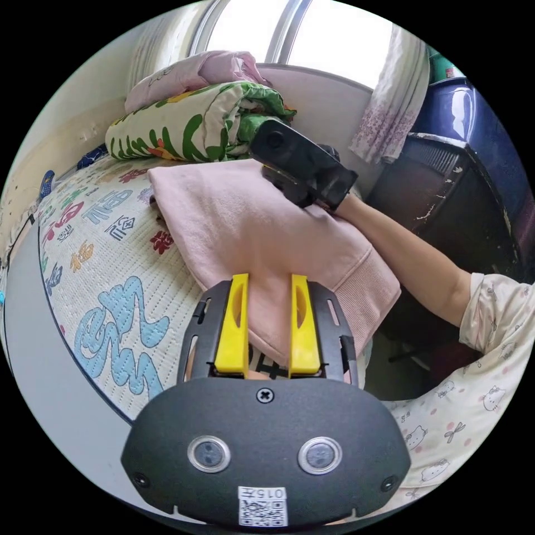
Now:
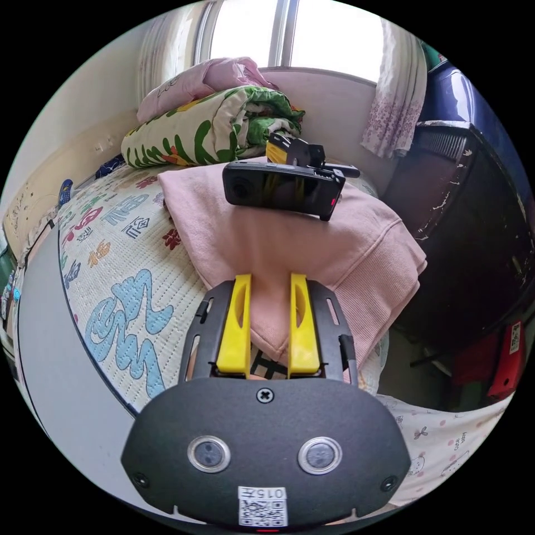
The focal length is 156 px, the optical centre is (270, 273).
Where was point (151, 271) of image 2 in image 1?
[141, 278]
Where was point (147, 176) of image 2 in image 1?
[130, 170]
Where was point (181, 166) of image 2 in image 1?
[168, 161]
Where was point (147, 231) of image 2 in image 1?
[133, 233]
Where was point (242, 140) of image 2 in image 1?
[232, 136]
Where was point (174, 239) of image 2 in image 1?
[163, 242]
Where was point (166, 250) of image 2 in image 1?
[155, 255]
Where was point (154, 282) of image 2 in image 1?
[146, 291]
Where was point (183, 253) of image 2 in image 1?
[175, 258]
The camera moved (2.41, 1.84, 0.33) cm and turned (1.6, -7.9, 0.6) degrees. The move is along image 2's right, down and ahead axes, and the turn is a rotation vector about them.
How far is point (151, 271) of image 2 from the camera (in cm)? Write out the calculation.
Same point in image 1: (141, 278)
Lens distortion: too large to triangulate
Depth by eye ≈ 20.8 cm
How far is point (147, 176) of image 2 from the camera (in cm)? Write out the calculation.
Same point in image 1: (130, 170)
Lens distortion: too large to triangulate
Depth by eye ≈ 49.3 cm
